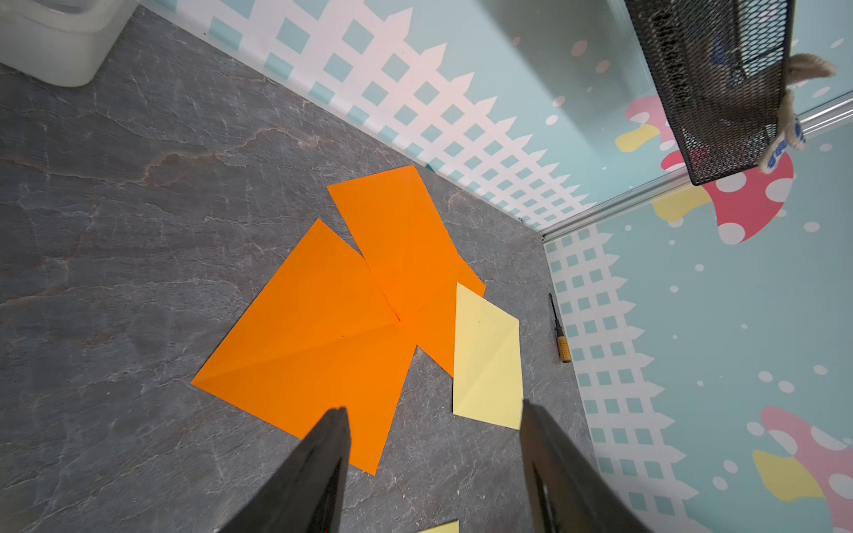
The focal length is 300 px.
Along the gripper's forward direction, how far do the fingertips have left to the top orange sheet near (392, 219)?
Roughly 35.9 centimeters.

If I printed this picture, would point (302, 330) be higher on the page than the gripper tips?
Yes.

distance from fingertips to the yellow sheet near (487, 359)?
Roughly 42.9 centimeters.

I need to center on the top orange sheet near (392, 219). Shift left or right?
Left.

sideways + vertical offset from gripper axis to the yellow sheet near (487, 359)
Right: 9.5 centimeters, down: 27.9 centimeters.

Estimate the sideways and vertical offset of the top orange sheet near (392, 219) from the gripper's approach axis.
Left: 5.7 centimeters, down: 6.3 centimeters.

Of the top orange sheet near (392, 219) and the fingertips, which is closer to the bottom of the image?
The fingertips.

